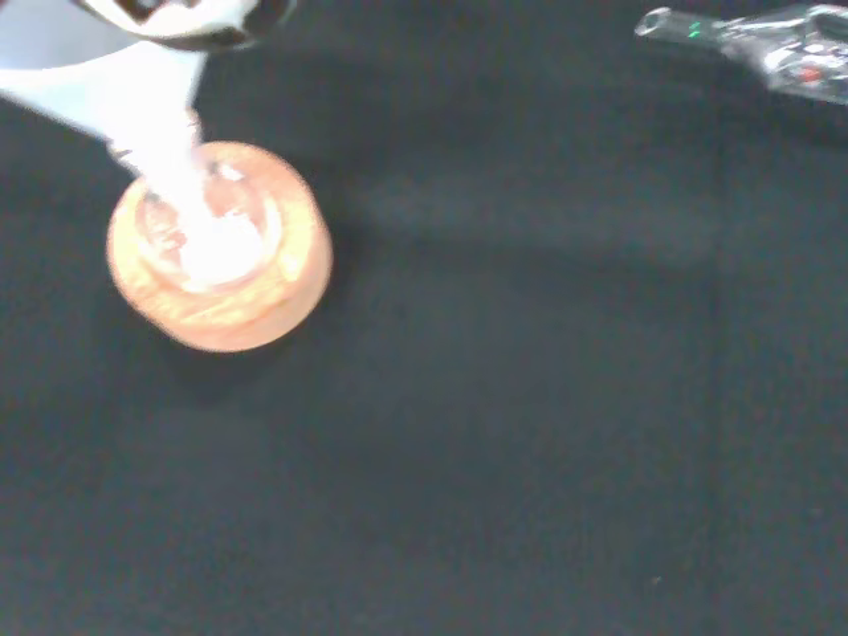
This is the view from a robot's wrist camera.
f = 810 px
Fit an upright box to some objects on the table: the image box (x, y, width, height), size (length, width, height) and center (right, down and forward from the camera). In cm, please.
clear glass tube: [110, 111, 172, 182], [5.2, 3.9, 10.3], [-8.1, -3.6, 28.7] cm

